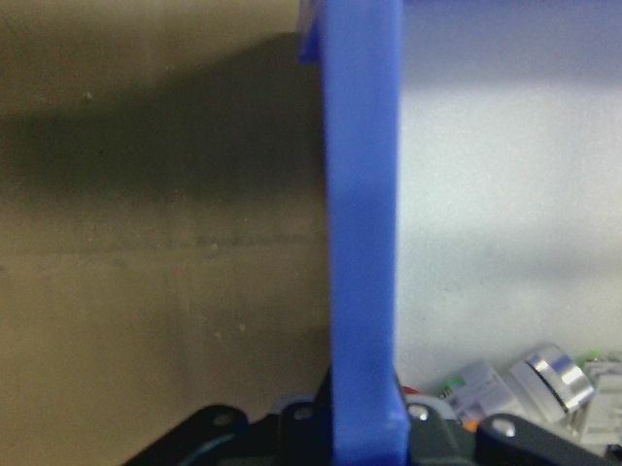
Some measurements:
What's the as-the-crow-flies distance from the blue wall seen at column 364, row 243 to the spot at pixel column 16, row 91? 199mm
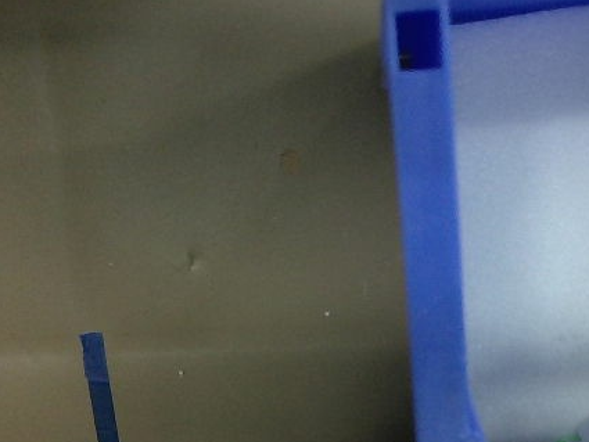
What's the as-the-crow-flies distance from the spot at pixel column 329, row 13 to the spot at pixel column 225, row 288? 118mm
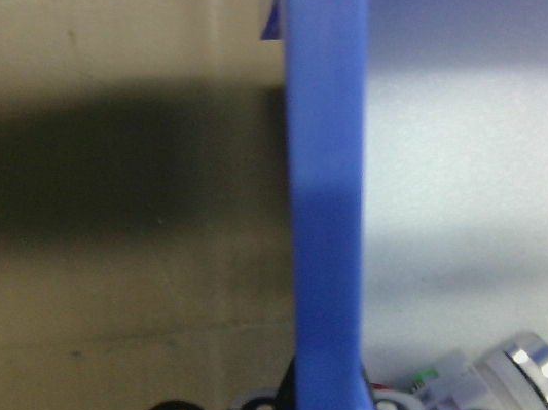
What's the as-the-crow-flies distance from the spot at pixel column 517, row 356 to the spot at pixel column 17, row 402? 283mm
